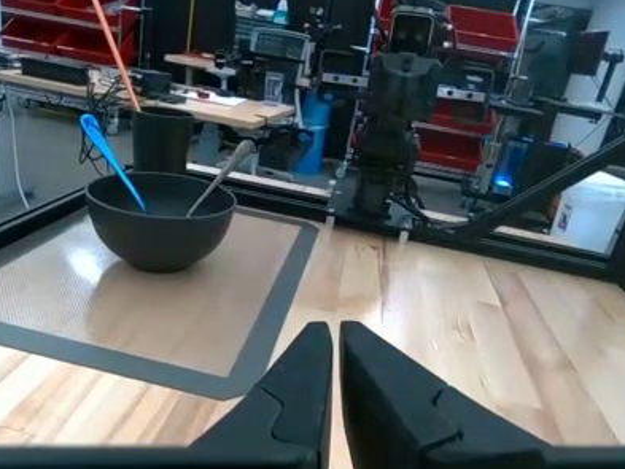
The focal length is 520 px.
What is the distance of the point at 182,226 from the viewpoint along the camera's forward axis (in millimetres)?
471

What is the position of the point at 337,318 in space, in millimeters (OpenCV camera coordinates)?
(24, 82, 498)

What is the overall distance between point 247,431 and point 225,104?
2393 mm

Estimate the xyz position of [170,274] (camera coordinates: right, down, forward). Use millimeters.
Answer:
(-147, 41, 525)

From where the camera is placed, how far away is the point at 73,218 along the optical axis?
61.7 cm

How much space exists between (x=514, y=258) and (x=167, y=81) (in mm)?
1812

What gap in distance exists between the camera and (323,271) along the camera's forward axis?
601 mm

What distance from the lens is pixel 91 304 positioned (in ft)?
1.451

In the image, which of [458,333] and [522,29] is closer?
[458,333]

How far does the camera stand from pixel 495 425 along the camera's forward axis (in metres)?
0.063

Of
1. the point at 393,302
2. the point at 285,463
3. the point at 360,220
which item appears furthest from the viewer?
the point at 360,220

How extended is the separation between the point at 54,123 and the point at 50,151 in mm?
958

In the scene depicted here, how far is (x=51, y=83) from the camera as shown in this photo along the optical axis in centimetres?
203.5

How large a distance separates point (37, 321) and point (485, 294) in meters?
0.487

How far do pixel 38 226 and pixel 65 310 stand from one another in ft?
0.625

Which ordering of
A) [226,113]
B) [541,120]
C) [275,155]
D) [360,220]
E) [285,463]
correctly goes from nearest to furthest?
[285,463] → [360,220] → [226,113] → [275,155] → [541,120]

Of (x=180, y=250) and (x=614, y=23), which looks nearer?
(x=180, y=250)

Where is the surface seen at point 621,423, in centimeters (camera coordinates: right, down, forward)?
(25.3, 15.6, 42.3)

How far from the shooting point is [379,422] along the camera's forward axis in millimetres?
75

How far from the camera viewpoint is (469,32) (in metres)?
4.376

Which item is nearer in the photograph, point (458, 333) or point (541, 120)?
point (458, 333)

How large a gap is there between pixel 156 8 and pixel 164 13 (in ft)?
0.256

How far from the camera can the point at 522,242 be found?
812 millimetres
